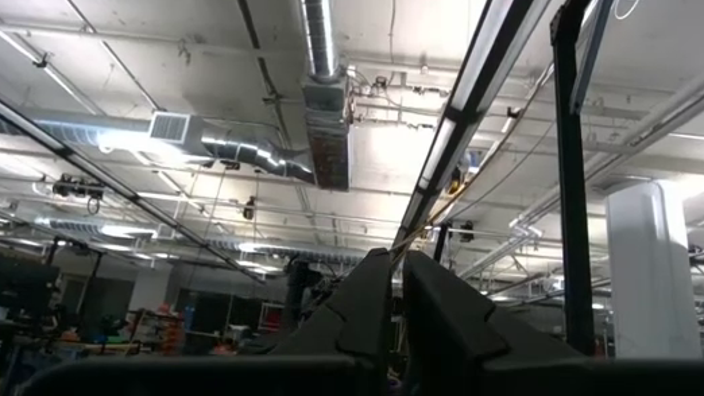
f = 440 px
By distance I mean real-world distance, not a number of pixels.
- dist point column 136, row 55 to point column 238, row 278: 2.87 m.
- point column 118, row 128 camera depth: 3.36 m.
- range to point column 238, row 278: 5.11 m.
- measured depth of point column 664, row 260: 3.19 m.
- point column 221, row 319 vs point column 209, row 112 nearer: Point column 209, row 112.
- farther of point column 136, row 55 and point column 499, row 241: Point column 499, row 241.
